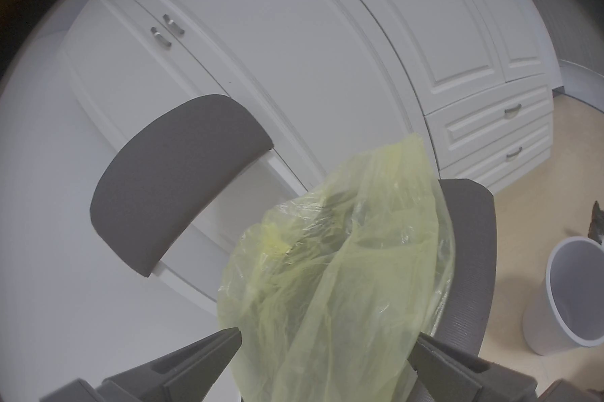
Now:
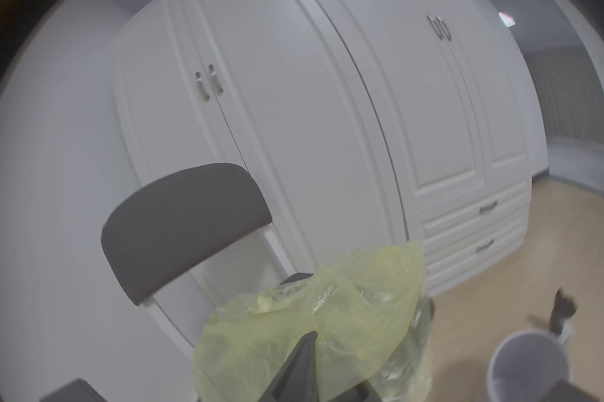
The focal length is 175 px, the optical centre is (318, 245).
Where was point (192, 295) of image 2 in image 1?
[214, 258]
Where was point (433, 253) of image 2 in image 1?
[462, 161]
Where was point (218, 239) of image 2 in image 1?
[216, 176]
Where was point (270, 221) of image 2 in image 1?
[271, 146]
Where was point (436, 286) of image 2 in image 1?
hidden
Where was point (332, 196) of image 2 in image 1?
[338, 104]
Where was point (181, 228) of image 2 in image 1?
[171, 175]
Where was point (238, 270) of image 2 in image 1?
[251, 215]
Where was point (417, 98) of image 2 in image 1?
out of view
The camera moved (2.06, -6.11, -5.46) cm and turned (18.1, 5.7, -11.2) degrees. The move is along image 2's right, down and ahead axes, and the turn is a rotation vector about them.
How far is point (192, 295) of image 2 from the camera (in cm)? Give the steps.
In image 1: (214, 258)
Lens distortion: too large to triangulate
Depth by eye ≈ 77.0 cm
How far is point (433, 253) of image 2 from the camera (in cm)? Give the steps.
In image 1: (462, 161)
Lens distortion: too large to triangulate
Depth by eye ≈ 60.0 cm
